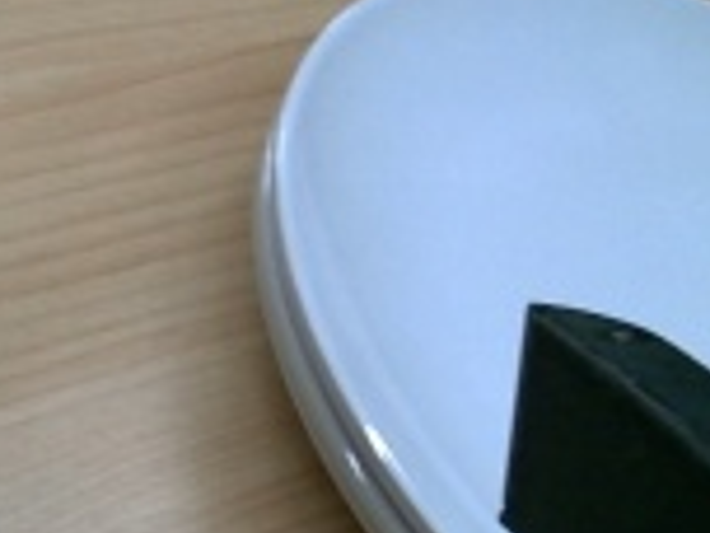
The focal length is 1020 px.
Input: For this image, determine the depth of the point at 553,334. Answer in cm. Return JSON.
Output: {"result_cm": 10.0}
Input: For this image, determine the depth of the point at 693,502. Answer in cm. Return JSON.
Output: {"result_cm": 8.1}
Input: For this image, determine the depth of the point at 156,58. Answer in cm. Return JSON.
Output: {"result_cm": 22.9}
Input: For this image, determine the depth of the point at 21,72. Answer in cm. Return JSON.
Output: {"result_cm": 20.9}
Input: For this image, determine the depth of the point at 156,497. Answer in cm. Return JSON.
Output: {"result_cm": 15.7}
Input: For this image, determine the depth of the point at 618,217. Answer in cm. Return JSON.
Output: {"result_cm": 24.0}
